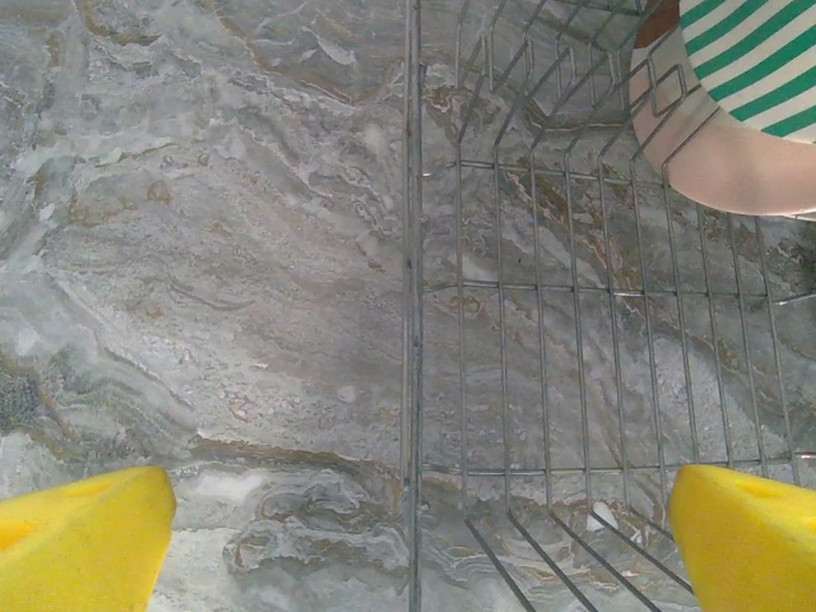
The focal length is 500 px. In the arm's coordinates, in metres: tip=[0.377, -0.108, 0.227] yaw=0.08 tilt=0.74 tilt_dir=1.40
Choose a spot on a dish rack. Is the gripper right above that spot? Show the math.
Dish rack: pixel (519, 145)
Spot straight below the gripper: (341, 461)
Gap right in the picture ≈ 0.119 m
Gap up in the picture ≈ 0.218 m
Picture right, in the arm's axes = (cos(yaw), sin(yaw)) = (cos(0.08), sin(0.08)) = (0.997, 0.080)
Picture up, in the arm's axes = (-sin(yaw), cos(yaw)) = (-0.080, 0.997)
Move = gap right × picture right + gap up × picture up = 0.119 × (0.997, 0.080) + 0.218 × (-0.080, 0.997) = (0.101, 0.227) m
New position = tip + move = (0.377, -0.108) + (0.101, 0.227) = (0.478, 0.119) m
Distance to move = √(0.101² + 0.227²) = 0.248 m
Lined up (within 0.02 m)? 0.248 ≥ 0.02, so no
